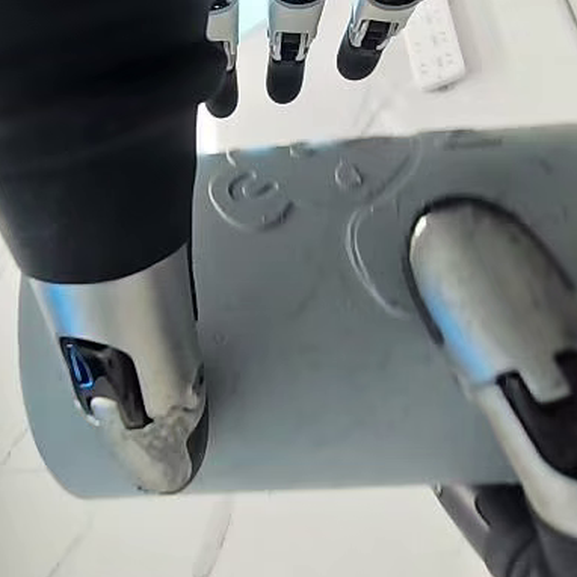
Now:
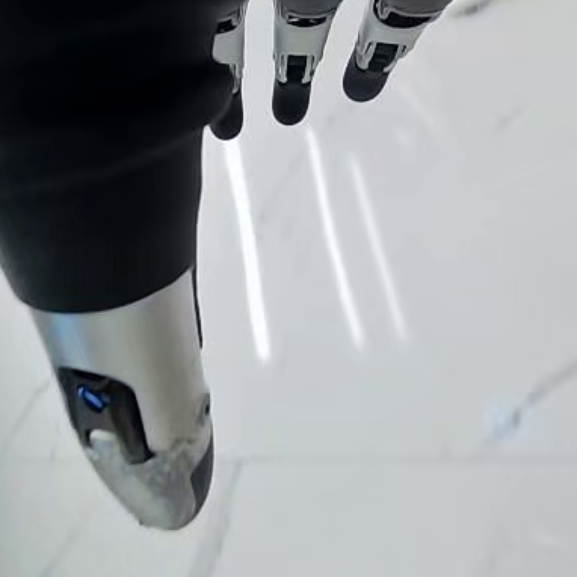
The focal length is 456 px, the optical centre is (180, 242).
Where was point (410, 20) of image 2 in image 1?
on the gripper
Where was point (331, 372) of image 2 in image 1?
hidden
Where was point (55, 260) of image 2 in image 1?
on the gripper
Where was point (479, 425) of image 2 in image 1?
hidden
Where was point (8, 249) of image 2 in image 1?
on the gripper
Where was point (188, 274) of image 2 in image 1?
on the gripper
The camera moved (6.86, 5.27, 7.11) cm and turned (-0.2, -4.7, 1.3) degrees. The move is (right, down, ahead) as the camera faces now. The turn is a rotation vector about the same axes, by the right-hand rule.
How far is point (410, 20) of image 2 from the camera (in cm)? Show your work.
In image 1: it moves with the camera, so can't triangulate
Depth ~ 12.9 cm
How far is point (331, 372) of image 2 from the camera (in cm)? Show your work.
In image 1: hidden, so can't triangulate
Depth ~ 65.0 cm
